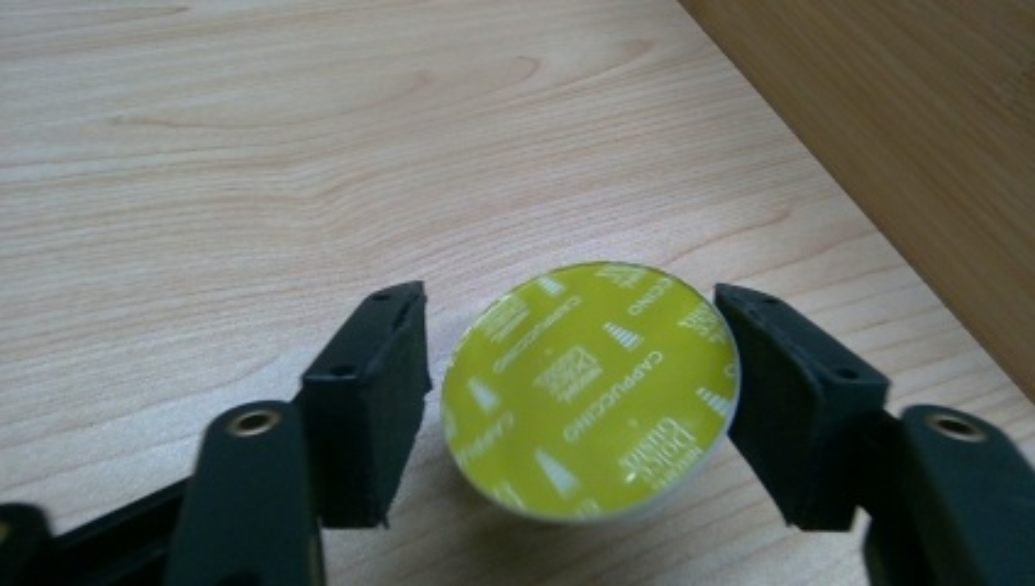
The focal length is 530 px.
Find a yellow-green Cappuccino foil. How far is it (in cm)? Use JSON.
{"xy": [591, 387], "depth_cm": 8.0}
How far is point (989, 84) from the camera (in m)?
0.133
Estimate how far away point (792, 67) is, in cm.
18.6
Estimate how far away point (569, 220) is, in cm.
15.9
